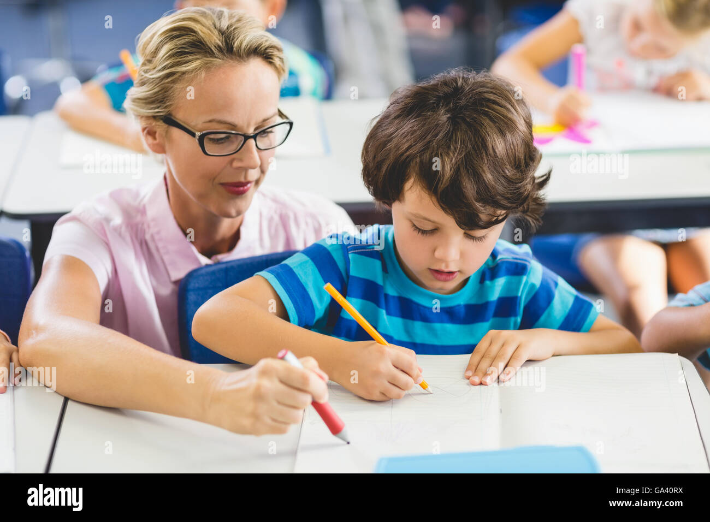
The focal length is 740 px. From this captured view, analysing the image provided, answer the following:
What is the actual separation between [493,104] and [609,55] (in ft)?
5.05

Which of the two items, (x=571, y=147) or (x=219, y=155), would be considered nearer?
(x=219, y=155)

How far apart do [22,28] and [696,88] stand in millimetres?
4084

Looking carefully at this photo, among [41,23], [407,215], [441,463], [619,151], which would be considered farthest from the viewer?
[41,23]

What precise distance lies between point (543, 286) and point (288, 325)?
1.56ft

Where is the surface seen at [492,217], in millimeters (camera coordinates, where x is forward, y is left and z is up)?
(1163, -217, 68)

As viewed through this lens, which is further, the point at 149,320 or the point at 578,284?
the point at 578,284

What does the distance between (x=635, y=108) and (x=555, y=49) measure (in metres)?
0.40

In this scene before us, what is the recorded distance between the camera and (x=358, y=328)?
1316 millimetres

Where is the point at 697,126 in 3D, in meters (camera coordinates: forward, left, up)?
(2.10, -0.97, 0.38)

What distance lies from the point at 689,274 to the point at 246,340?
50.9 inches

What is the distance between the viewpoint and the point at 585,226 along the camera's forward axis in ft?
7.04

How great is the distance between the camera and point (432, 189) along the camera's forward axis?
45.0 inches

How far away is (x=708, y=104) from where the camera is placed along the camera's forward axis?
7.42ft

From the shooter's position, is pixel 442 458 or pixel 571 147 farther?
pixel 571 147

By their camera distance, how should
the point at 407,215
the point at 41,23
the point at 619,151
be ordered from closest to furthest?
the point at 407,215 → the point at 619,151 → the point at 41,23

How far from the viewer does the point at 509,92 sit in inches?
49.0

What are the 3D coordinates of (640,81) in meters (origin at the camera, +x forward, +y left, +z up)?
(2.43, -0.94, 0.59)

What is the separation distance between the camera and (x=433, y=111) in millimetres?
1195

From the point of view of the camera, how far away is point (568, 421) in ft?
3.42

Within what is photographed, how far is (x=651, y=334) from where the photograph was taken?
4.40 ft

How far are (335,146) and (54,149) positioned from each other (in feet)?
2.59

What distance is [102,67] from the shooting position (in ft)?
8.56
